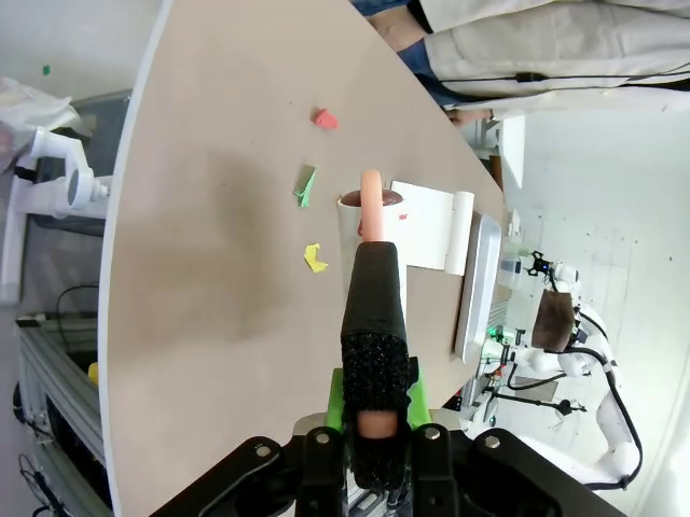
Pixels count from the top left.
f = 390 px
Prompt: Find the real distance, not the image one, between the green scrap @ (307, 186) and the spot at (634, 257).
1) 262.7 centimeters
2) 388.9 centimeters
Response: 2

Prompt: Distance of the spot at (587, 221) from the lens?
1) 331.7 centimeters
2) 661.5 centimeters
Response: 1

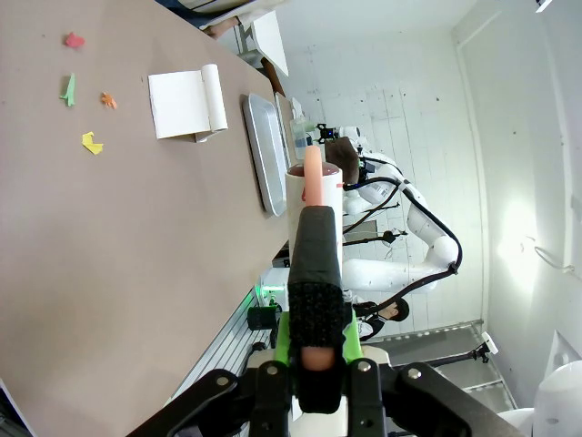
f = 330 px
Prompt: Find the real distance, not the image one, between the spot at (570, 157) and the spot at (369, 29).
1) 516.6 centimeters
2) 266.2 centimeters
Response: 2

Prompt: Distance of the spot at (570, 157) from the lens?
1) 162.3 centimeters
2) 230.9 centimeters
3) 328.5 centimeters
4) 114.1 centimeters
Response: 1

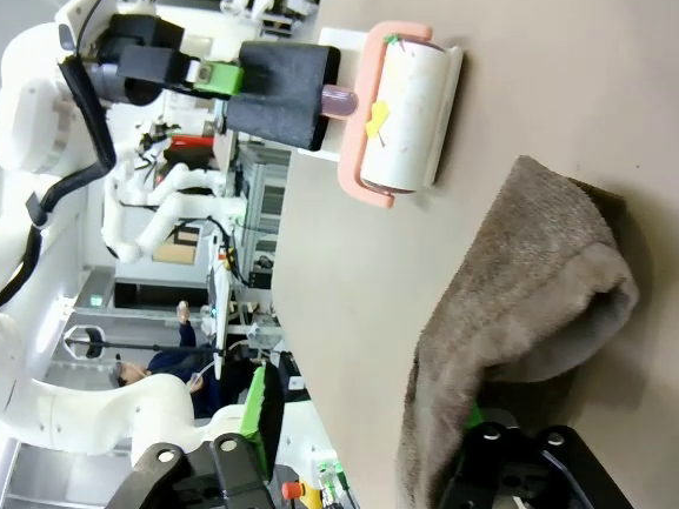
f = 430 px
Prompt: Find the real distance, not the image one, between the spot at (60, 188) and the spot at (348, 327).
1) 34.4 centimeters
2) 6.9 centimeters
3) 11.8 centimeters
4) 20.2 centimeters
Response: 1

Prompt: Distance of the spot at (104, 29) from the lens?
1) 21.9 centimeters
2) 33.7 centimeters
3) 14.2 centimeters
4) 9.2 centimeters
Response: 2

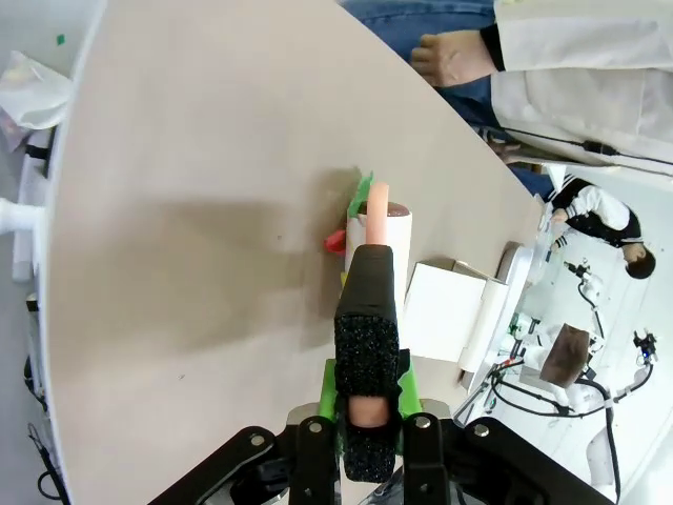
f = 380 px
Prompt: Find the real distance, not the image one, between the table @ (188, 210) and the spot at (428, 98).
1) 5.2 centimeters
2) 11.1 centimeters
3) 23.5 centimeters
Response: 3

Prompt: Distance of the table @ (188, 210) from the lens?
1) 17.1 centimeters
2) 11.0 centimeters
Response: 1

